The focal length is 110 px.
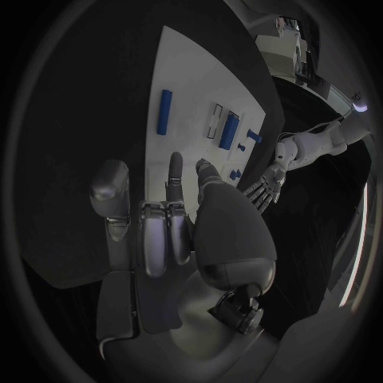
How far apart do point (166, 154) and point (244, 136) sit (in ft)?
0.806

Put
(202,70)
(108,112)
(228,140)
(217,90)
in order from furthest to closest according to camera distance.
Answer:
1. (228,140)
2. (217,90)
3. (202,70)
4. (108,112)

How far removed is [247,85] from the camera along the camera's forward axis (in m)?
0.197

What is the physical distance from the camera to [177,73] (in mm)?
118

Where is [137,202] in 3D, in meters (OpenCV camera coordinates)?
(-0.101, 0.019, 0.197)

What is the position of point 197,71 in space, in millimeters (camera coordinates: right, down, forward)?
(14, -153, 130)

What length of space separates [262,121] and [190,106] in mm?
322

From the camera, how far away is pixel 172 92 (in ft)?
0.428

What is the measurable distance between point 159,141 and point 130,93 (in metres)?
0.071

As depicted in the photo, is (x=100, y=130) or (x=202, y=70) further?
(x=202, y=70)

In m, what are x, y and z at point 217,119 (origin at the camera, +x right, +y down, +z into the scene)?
(0.058, -0.113, 0.189)

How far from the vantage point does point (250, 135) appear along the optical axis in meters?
0.273

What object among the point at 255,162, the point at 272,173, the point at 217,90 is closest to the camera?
the point at 217,90

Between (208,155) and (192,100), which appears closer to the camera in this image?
(192,100)

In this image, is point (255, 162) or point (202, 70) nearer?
point (202, 70)

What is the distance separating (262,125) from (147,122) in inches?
16.17

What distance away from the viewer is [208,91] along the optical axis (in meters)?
0.159

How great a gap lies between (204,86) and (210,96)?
0.81 inches

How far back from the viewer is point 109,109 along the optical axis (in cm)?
9.8

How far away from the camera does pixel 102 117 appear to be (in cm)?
9.7

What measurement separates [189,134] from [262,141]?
0.402 m

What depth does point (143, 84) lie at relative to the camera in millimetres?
106

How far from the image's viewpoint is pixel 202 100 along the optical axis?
0.163 meters
